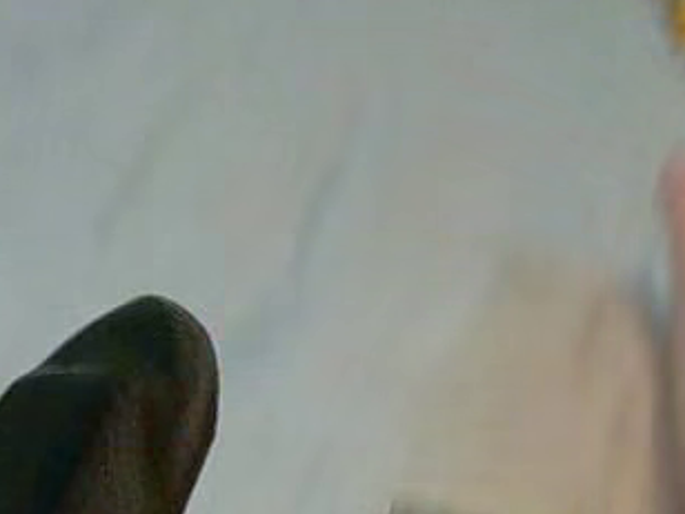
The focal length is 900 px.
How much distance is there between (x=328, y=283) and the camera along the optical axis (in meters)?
0.429

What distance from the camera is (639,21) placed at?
0.854 meters

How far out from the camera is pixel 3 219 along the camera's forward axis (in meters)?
0.428

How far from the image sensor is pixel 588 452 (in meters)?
0.358

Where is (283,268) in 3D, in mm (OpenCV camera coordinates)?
(-27, 5, 433)

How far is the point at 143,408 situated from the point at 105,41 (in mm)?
564

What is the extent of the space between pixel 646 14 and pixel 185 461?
2.901ft

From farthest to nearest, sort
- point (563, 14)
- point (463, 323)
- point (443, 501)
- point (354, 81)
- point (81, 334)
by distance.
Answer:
1. point (563, 14)
2. point (354, 81)
3. point (463, 323)
4. point (443, 501)
5. point (81, 334)

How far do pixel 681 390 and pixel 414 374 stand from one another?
11.2cm

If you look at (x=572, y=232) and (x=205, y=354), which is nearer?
(x=205, y=354)

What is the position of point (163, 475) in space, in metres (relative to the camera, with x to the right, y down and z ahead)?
(-0.017, 0.021, 0.087)

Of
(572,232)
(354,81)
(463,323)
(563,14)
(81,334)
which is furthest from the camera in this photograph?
(563,14)

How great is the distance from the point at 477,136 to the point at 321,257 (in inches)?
7.52

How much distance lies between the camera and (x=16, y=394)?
0.257 feet

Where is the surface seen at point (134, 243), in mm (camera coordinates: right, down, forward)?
(-95, -6, 429)

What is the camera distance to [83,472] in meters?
0.069

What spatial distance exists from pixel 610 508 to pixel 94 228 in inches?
10.30

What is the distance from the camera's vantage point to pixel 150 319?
3.91 inches

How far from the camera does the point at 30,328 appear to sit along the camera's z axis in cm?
37.0

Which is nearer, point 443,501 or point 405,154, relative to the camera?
point 443,501

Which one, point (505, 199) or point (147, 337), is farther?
point (505, 199)

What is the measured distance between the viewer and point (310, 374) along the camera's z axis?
14.70 inches

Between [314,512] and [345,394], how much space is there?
0.063 meters
